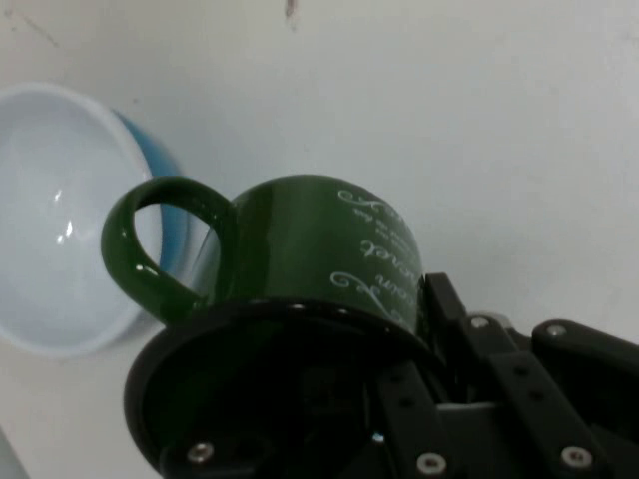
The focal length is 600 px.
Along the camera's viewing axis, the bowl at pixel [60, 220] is 14.8 in out.
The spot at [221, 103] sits 14.0 in from the camera.
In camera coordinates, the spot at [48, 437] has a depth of 16.6 in.
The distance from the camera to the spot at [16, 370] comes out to 16.6 in.
